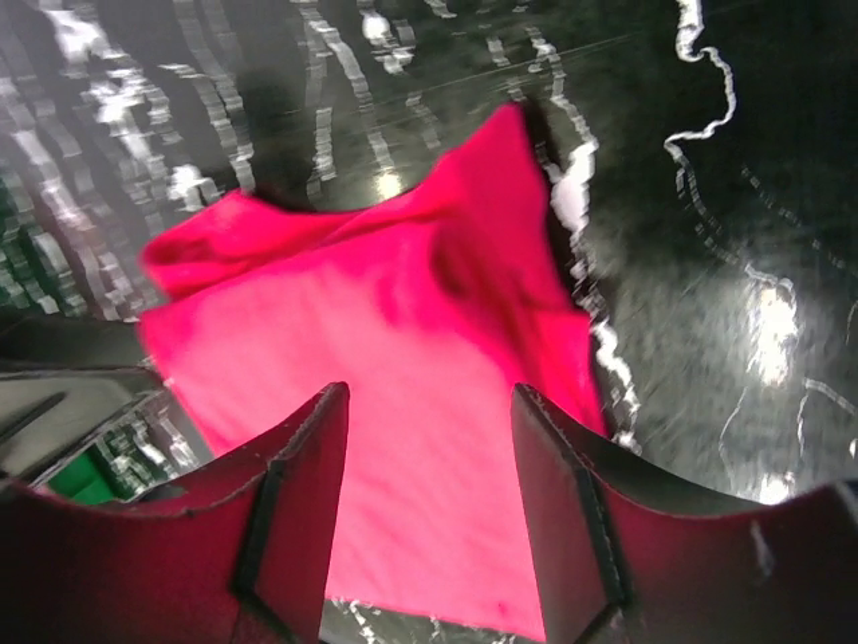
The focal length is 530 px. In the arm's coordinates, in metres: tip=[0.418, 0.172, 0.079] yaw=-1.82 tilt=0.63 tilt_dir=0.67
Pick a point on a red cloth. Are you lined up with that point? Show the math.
Red cloth: pixel (424, 298)
Going straight down, the gripper lands at: (467, 356)
Offset right in the picture ≈ -0.014 m
Offset up in the picture ≈ 0.018 m
Picture right, in the arm's axes = (cos(yaw), sin(yaw)) = (cos(-1.82), sin(-1.82)) = (-0.247, -0.969)
Picture up, in the arm's axes = (-sin(yaw), cos(yaw)) = (0.969, -0.247)
Move = offset right × picture right + offset up × picture up = -0.014 × (-0.247, -0.969) + 0.018 × (0.969, -0.247) = (0.021, 0.009) m
New position = tip + move = (0.418, 0.172) + (0.021, 0.009) = (0.439, 0.181) m
Distance to move = √(0.021² + 0.009²) = 0.023 m
Lined up (within 0.02 m)? 0.023 ≥ 0.02, so no
